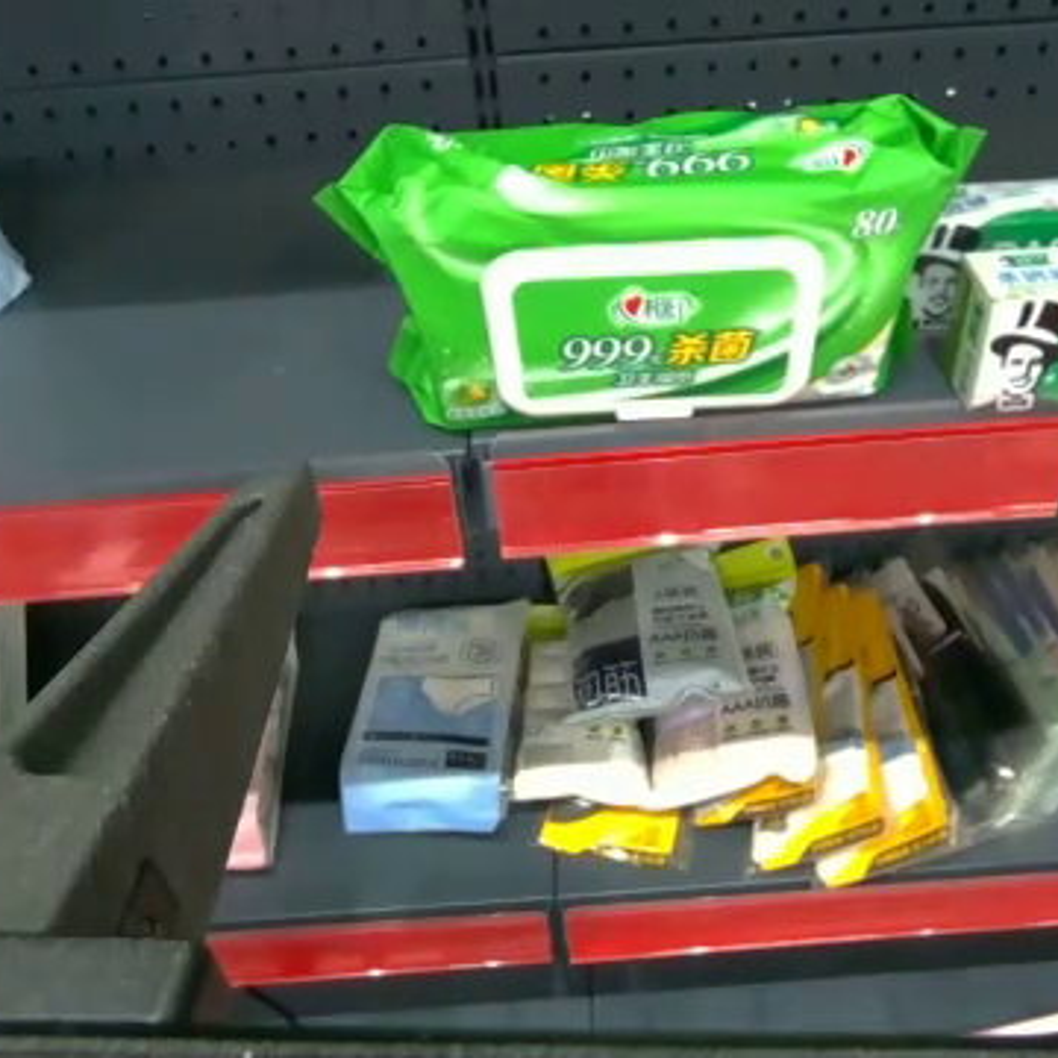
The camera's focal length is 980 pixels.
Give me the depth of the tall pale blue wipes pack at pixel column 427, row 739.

0.727 m, roughly.

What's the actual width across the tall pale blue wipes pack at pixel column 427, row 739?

About 0.118 m across.

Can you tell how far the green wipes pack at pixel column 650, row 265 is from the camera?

0.323 m, roughly.

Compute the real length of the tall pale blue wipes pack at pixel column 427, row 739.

It's about 0.176 m long.

